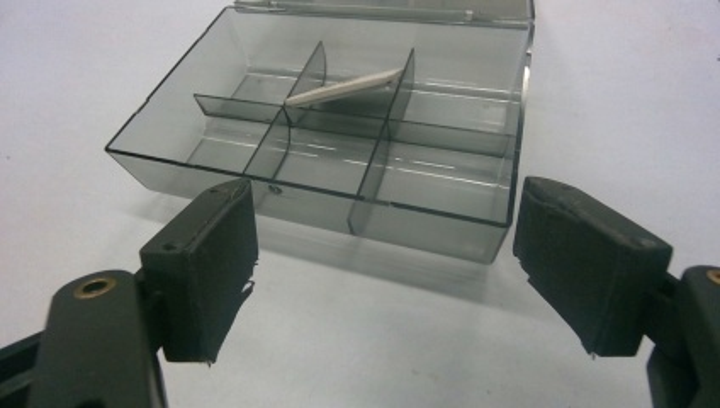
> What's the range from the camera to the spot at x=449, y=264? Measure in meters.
approx. 0.167 meters
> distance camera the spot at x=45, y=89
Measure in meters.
approx. 0.286 meters
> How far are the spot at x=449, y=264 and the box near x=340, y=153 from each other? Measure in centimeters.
approx. 8.5 centimeters
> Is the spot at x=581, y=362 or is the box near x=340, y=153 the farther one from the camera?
the box near x=340, y=153
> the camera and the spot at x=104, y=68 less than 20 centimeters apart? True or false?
false
